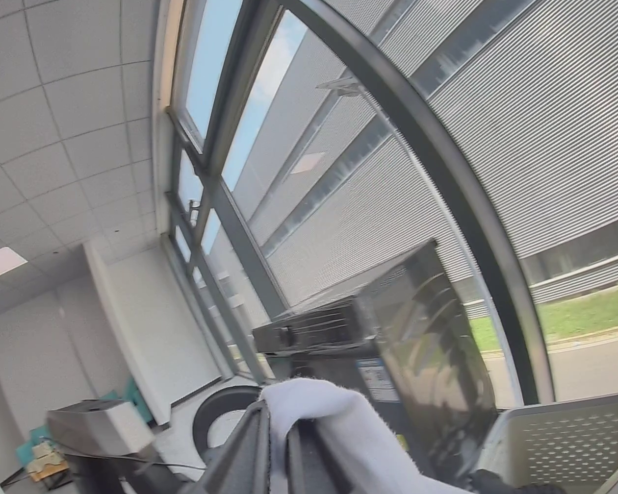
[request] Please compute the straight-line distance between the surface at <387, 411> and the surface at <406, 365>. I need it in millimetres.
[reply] roughly 112 mm
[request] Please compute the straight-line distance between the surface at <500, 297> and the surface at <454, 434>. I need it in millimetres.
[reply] roughly 371 mm
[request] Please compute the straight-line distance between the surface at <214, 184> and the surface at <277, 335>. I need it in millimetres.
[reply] roughly 1463 mm
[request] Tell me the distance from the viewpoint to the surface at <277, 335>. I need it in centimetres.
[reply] Depth: 70.8 cm.
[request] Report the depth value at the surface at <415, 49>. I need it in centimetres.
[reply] Maybe 64.0 cm.
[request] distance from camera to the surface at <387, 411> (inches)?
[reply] Roughly 18.8 in from the viewpoint.
